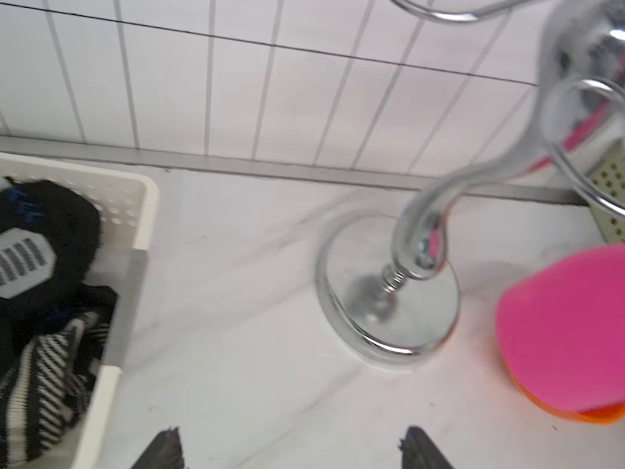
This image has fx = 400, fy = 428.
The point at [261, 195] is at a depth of 44 cm.
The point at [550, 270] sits 26 cm from the camera.
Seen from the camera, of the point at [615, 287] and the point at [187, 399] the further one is the point at [187, 399].
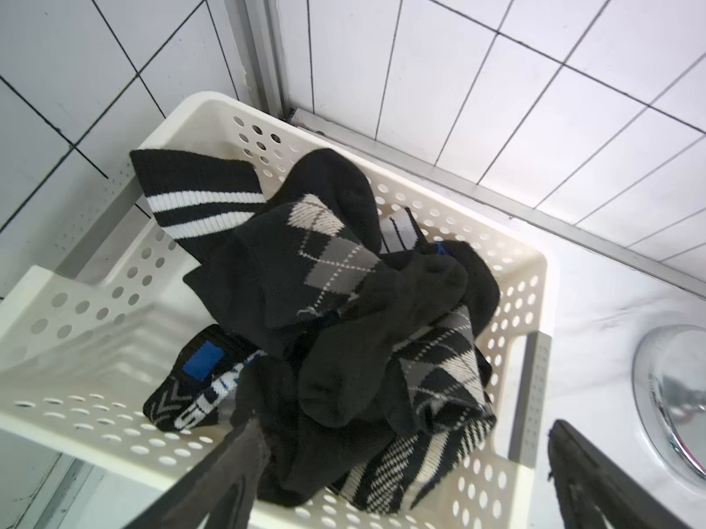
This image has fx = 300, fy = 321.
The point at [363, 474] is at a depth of 7 cm.
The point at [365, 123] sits 34 cm from the camera.
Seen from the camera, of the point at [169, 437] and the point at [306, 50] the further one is the point at [306, 50].
